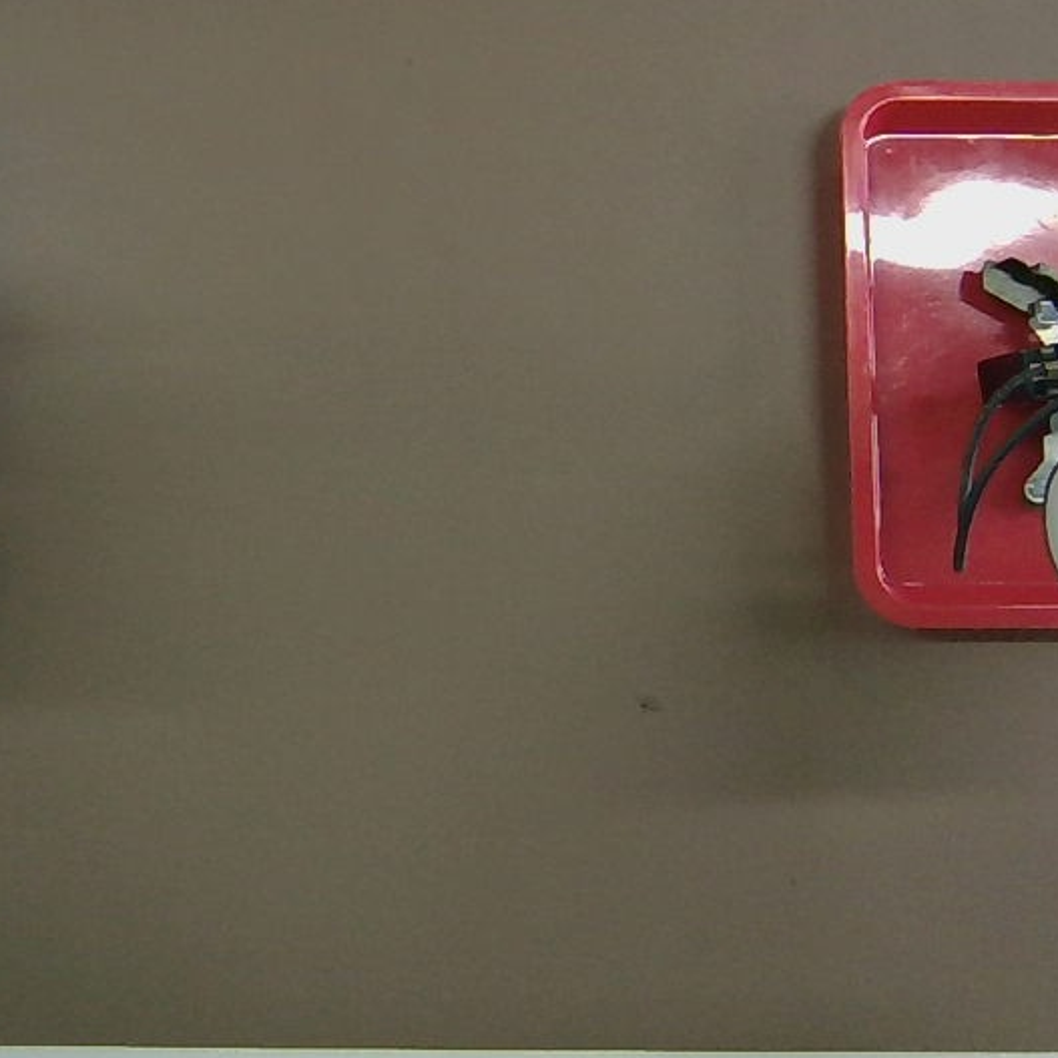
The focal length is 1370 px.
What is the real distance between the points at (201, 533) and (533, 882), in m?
0.288
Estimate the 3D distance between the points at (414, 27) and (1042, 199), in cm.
41.3
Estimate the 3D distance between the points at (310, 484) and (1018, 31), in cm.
53.7
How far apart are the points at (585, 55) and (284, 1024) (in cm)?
62.2
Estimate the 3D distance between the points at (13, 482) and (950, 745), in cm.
59.7
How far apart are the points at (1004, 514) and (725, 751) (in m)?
0.224
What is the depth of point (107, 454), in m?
0.851
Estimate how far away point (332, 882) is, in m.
0.819
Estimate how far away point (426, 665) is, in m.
0.837
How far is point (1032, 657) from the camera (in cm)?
84.1
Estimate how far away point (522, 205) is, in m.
0.873
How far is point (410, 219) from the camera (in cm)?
87.4
